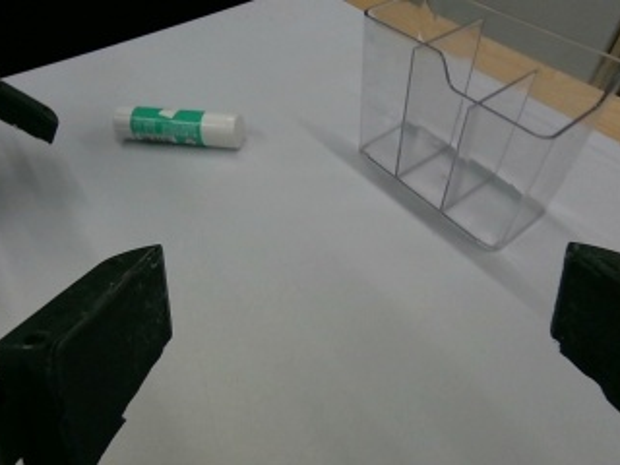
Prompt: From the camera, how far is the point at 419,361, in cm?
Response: That's 21.1 centimeters.

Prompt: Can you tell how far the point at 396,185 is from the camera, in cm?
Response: I'd estimate 29.1 centimeters.

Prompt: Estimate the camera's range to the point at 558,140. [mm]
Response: Around 197 millimeters.

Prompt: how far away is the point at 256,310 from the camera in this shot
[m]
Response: The depth is 0.232 meters.

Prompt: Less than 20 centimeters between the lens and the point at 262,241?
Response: no

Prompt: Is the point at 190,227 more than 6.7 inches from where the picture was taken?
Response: yes

